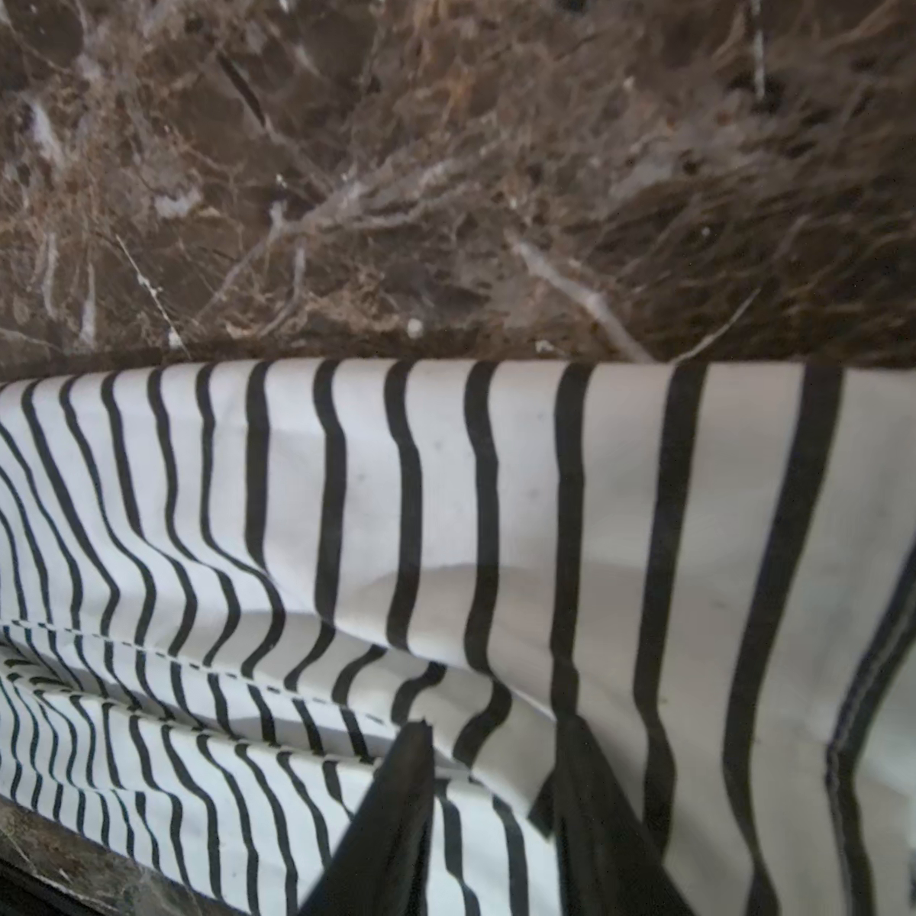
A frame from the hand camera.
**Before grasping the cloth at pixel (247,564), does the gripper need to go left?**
yes

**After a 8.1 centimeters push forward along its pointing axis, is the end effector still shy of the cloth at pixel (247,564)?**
no

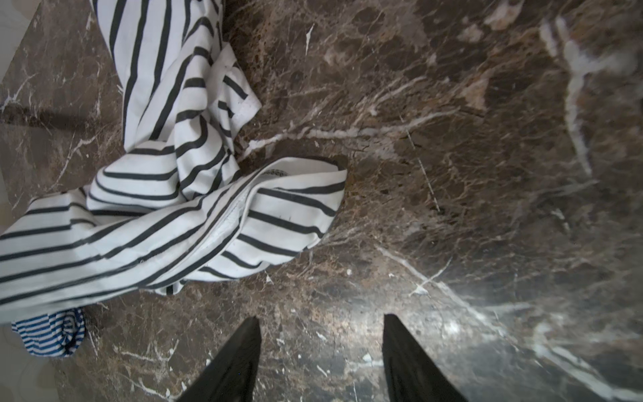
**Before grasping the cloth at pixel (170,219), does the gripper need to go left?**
yes

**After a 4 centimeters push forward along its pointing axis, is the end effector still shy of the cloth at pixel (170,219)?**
yes

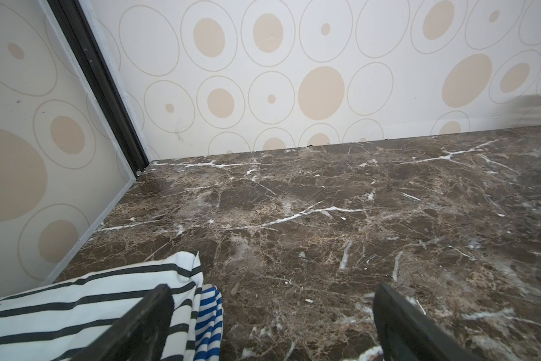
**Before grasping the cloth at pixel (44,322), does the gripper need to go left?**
yes

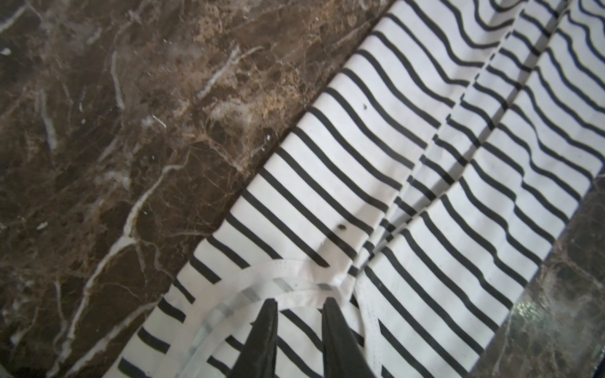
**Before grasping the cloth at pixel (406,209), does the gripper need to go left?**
no

